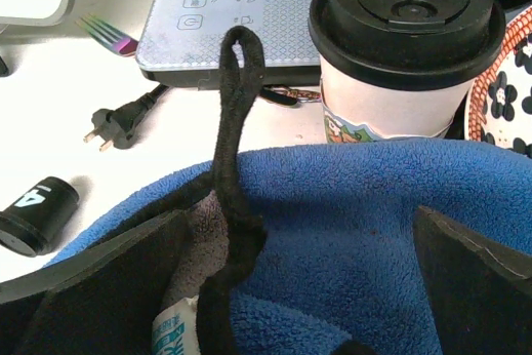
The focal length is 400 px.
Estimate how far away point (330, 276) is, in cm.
14.5
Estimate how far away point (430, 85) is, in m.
0.164
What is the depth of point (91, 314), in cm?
8.5
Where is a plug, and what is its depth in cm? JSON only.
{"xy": [115, 125], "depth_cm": 26.8}
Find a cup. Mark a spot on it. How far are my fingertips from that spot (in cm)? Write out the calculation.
Where the fingertips would meet: pixel (283, 220), depth ≈ 14.9 cm
Cup: pixel (406, 23), depth ≈ 15.8 cm
Forward = object depth − fingertip depth = 15.8 − 14.9 = 0.9 cm
Right of the fingertips ≈ 4.8 cm
Down from the fingertips ≈ -7.6 cm
Straight-line distance = √(forward² + right² + down²) = √(0.9² + 4.8² + (-7.6)²) = 9.0 cm
